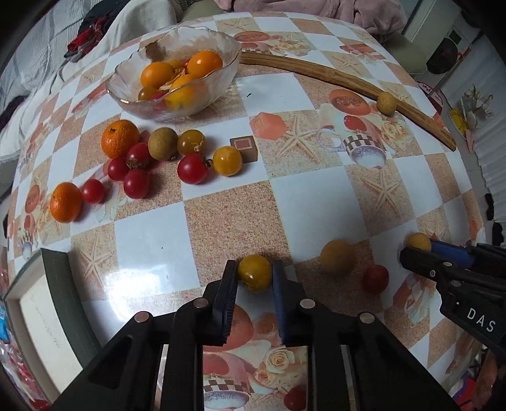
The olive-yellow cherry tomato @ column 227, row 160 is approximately 2.1 cm in width.
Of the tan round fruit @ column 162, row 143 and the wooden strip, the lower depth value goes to the tan round fruit.
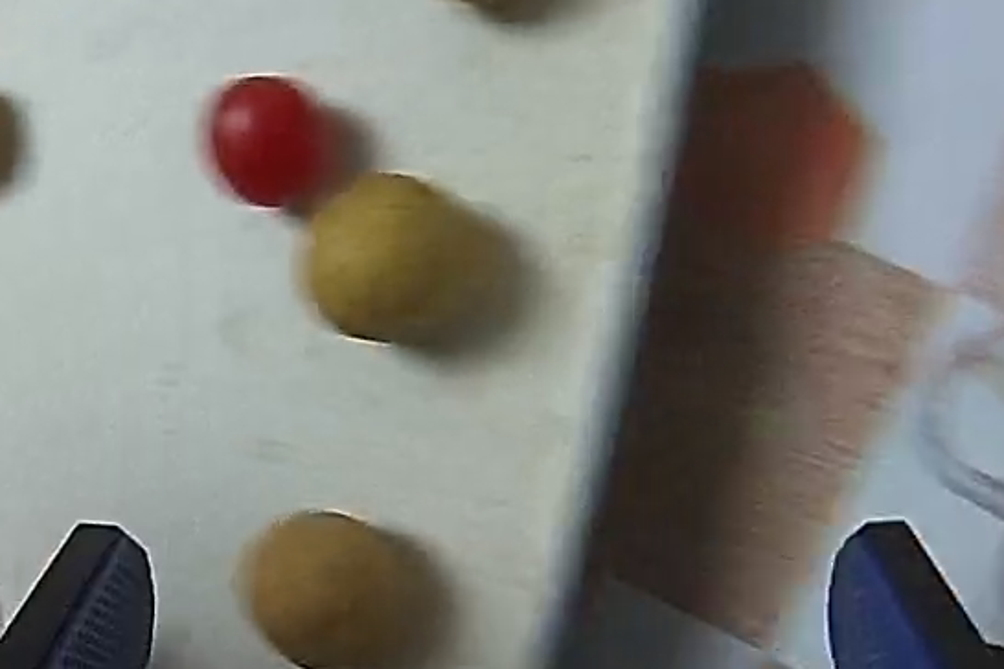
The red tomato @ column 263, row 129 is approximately 2.0 cm in width.
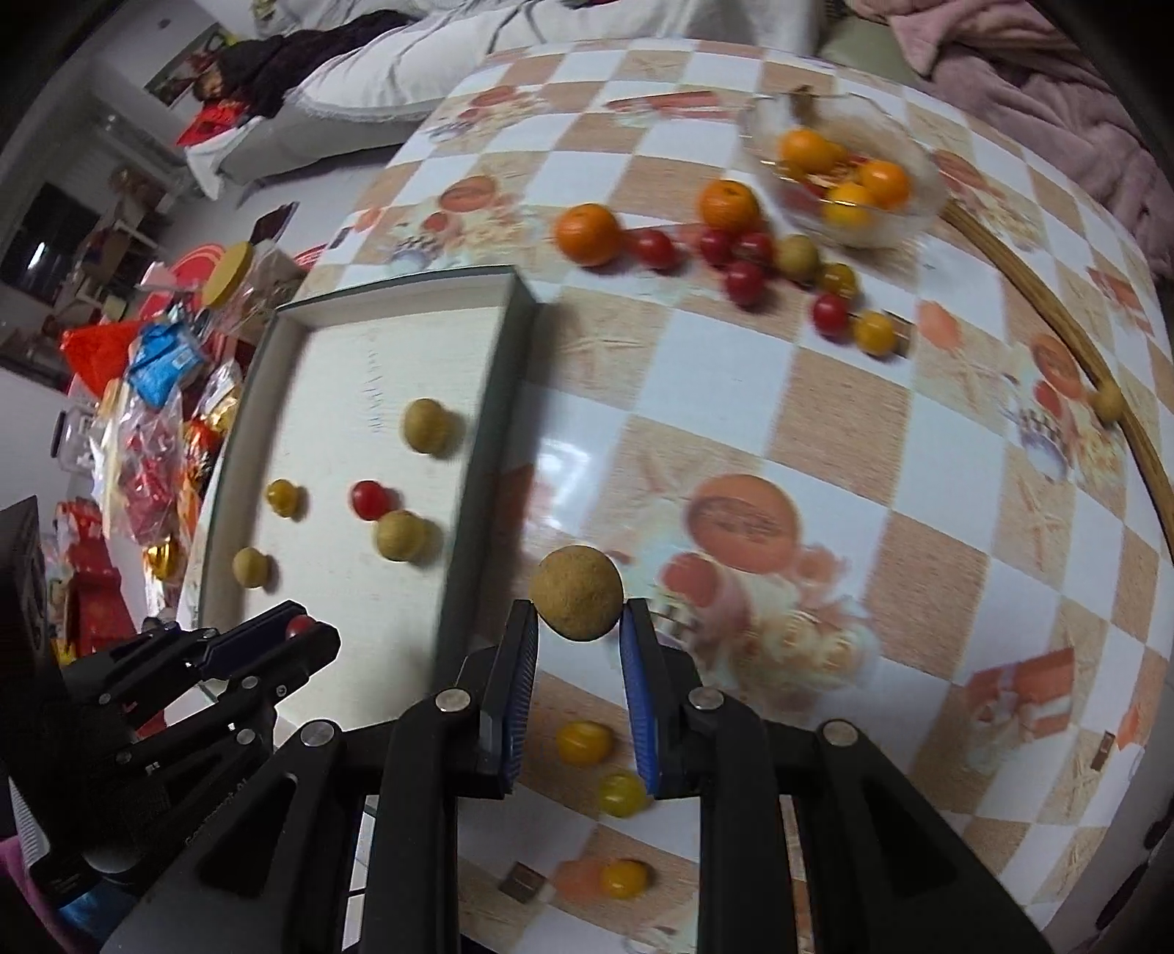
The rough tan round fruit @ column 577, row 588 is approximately 2.5 cm in width.
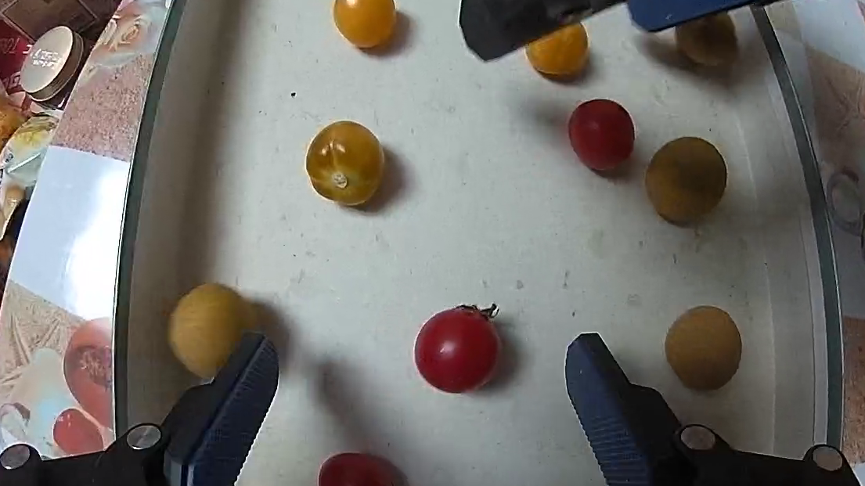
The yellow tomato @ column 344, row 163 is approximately 2.2 cm in width.
